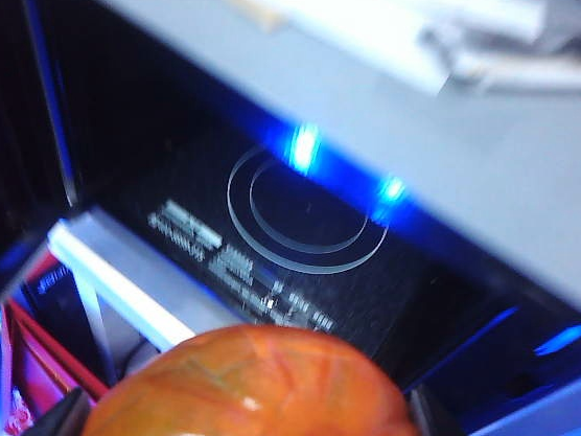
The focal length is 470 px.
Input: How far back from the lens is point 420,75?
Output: 9.6 in.
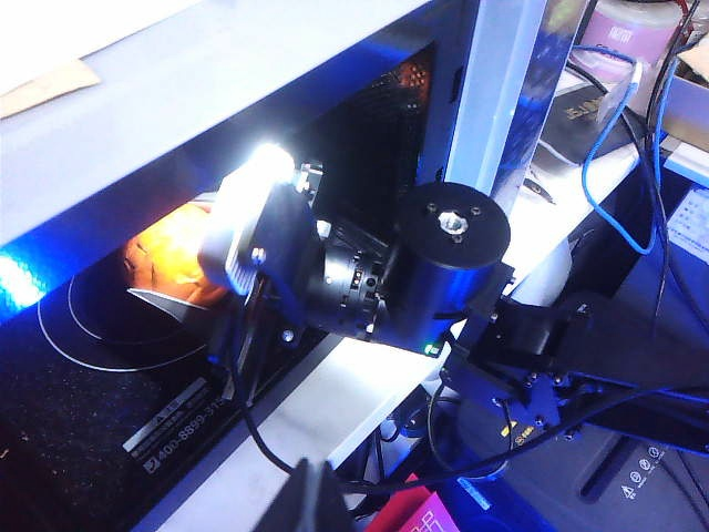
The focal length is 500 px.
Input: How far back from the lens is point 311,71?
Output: 6.8 in.
